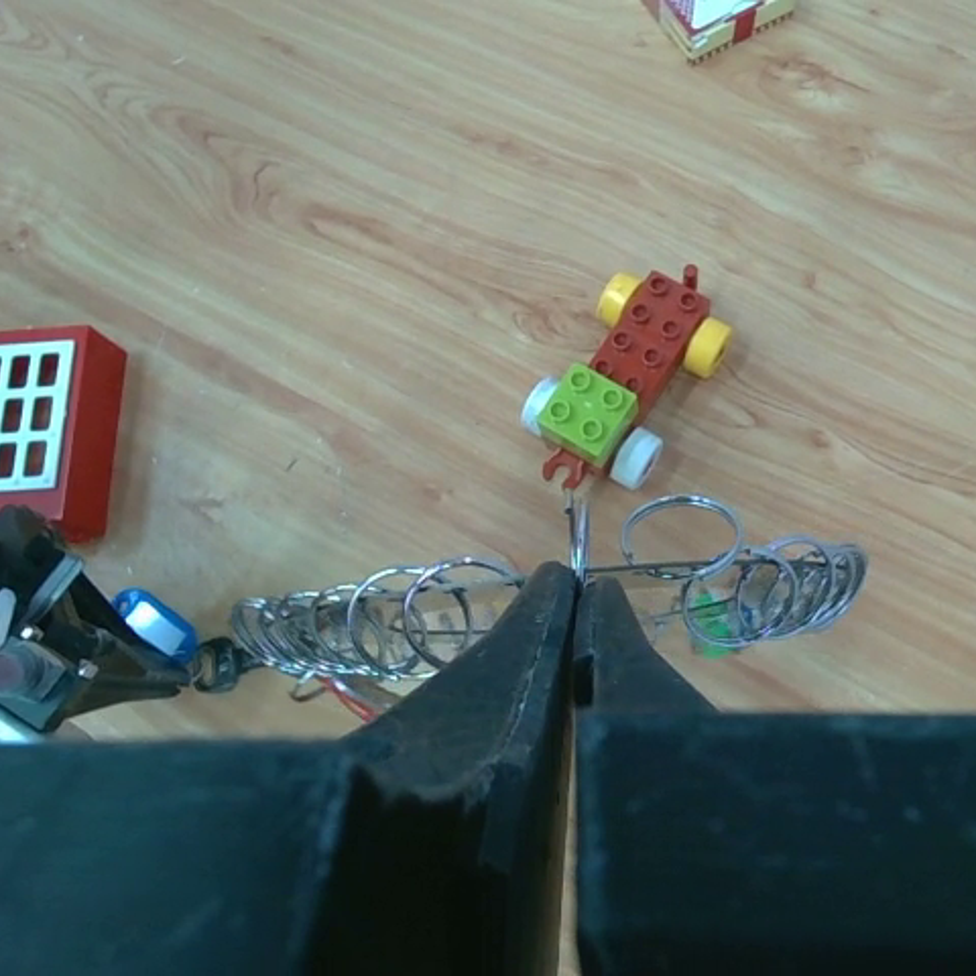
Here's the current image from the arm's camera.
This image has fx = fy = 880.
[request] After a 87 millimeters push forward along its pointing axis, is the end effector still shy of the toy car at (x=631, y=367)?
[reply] Yes
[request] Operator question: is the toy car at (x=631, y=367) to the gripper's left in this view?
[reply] No
